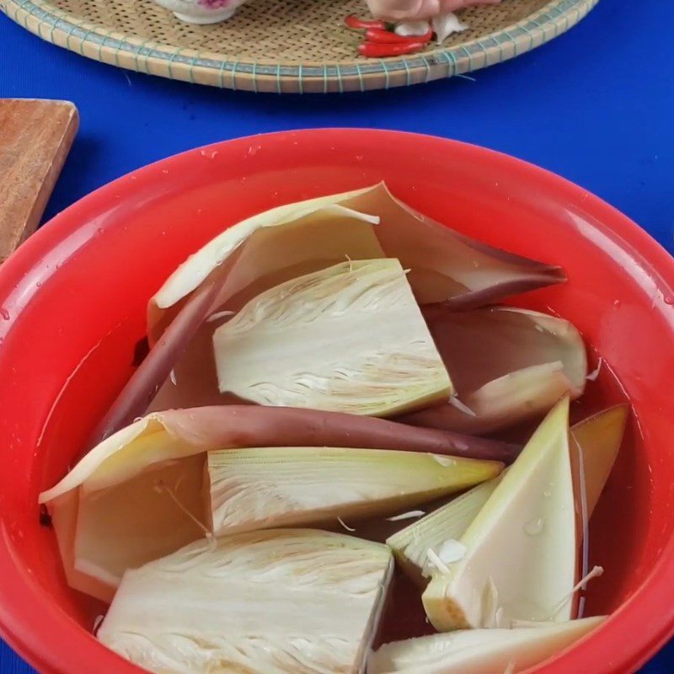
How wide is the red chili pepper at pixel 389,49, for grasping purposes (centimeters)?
0.9 centimeters
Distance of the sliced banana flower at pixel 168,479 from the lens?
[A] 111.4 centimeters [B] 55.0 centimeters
B
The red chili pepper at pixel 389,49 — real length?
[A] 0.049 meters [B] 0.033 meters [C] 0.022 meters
A
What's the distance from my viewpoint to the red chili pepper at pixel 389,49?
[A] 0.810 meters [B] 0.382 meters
A
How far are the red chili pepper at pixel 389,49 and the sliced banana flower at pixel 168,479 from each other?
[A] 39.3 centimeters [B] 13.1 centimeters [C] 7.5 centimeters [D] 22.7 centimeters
A
